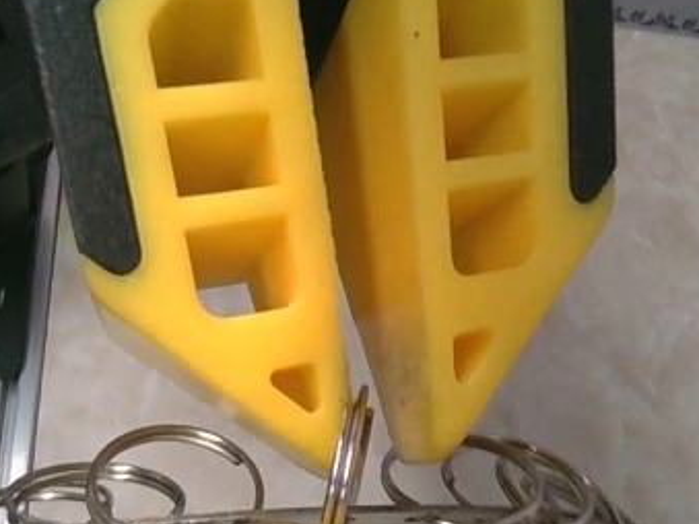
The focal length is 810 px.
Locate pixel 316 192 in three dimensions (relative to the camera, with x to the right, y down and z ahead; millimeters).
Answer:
(-4, -7, 85)

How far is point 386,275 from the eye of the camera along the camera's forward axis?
104 millimetres

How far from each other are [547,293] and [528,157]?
16mm

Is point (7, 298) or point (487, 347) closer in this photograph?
point (487, 347)

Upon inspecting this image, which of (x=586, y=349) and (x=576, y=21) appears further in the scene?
(x=586, y=349)

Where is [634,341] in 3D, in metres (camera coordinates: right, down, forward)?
(0.185, 0.052, 0.532)

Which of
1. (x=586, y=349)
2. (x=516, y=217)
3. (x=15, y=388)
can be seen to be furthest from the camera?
(x=586, y=349)

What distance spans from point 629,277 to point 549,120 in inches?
19.64

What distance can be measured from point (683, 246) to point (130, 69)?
1.891ft

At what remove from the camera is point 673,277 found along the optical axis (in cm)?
57.3

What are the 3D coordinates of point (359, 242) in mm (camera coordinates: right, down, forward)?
(1, -3, 114)

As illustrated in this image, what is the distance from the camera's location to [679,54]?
721mm

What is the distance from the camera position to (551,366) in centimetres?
50.5

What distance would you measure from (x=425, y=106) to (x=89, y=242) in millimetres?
38

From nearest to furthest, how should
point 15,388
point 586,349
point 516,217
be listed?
1. point 516,217
2. point 15,388
3. point 586,349

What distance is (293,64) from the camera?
0.083 metres

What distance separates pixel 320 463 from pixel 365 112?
0.044 meters

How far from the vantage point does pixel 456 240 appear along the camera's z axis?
106 millimetres

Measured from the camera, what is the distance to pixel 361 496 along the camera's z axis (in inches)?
16.66

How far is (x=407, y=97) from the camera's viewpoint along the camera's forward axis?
8.9cm

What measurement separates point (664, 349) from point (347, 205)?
0.471 metres

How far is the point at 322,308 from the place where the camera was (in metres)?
0.088

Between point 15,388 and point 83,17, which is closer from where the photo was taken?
point 83,17
